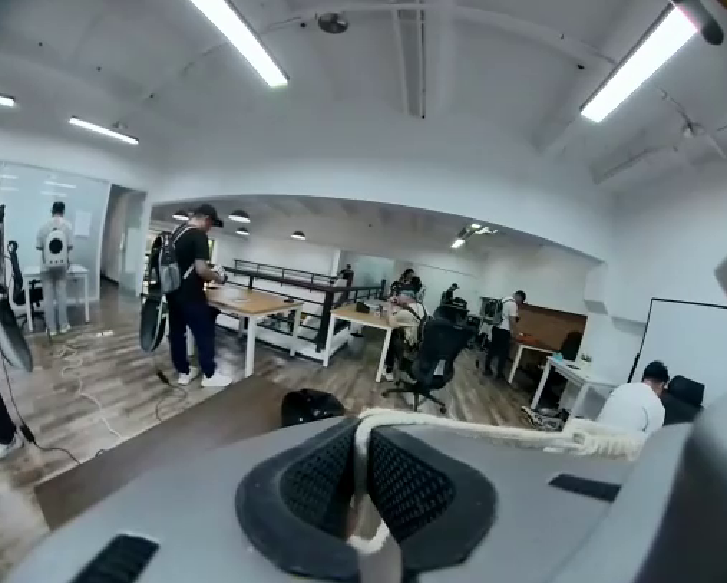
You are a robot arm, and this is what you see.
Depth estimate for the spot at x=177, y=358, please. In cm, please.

Roughly 154 centimetres.

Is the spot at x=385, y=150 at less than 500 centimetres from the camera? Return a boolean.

True

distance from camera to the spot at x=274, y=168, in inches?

It's about 110 inches away.

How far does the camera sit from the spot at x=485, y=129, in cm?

Its depth is about 220 centimetres.

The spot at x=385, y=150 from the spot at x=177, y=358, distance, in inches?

My estimate is 127 inches.

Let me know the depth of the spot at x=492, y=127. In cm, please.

It's 217 centimetres away.

